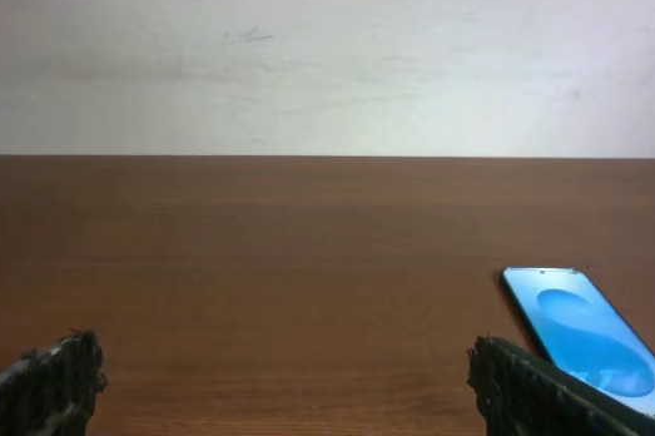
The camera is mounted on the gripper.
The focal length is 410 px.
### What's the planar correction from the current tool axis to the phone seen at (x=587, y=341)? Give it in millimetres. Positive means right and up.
+224, -150

